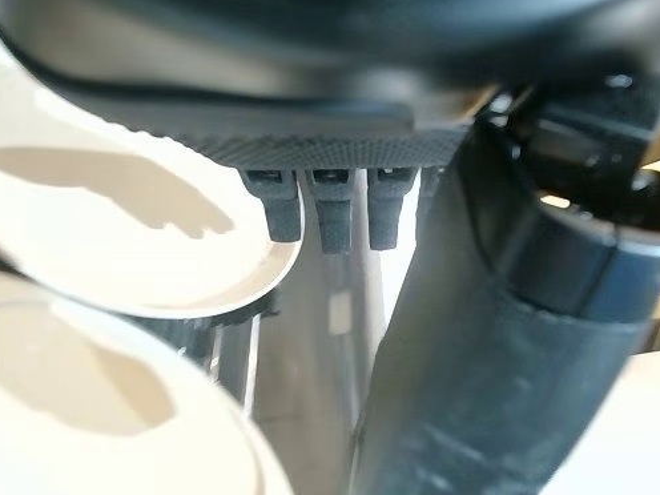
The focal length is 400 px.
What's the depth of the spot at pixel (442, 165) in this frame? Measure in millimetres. Around 89 millimetres.
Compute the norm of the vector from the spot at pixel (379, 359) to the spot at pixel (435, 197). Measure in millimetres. About 33 millimetres apart.
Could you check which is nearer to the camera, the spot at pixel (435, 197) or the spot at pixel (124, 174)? The closer one is the spot at pixel (435, 197).
